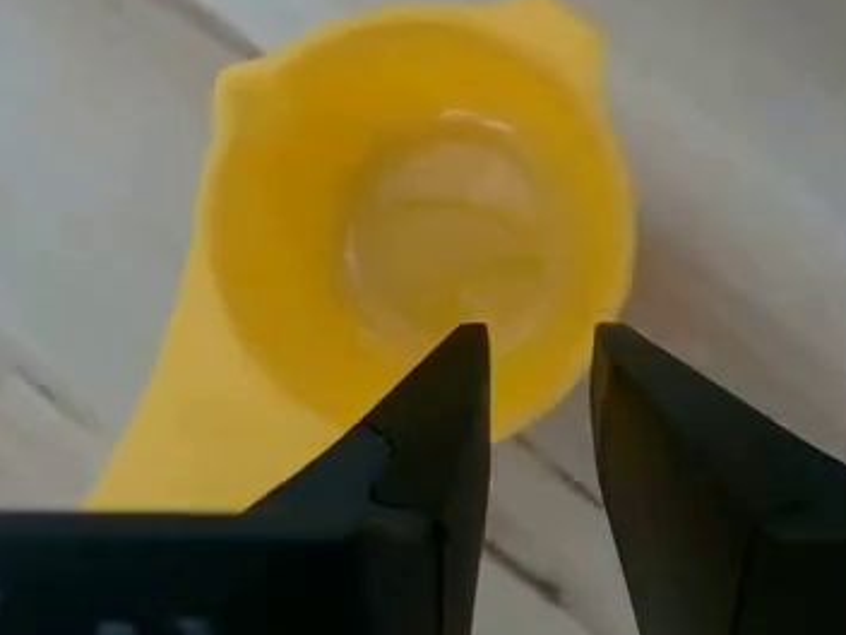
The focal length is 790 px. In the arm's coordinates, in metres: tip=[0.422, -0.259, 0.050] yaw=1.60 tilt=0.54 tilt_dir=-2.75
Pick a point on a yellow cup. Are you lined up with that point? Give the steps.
Yellow cup: pixel (419, 205)
Going straight down, the gripper lands at: (566, 356)
Offset right in the picture ≈ -0.028 m
Offset up in the picture ≈ 0.029 m
Picture right, in the arm's axes = (cos(yaw), sin(yaw)) = (cos(1.60), sin(1.60)) = (-0.029, 1.000)
Picture up, in the arm's axes = (-sin(yaw), cos(yaw)) = (-1.000, -0.029)
Move = offset right × picture right + offset up × picture up = -0.028 × (-0.029, 1.000) + 0.029 × (-1.000, -0.029) = (-0.028, -0.029) m
Target = tip + move = (0.422, -0.259) + (-0.028, -0.029) = (0.394, -0.288) m
Length of the move = √((-0.028)² + (-0.029)²) = 0.040 m
Lined up (within 0.02 m)? 0.040 ≥ 0.02, so no
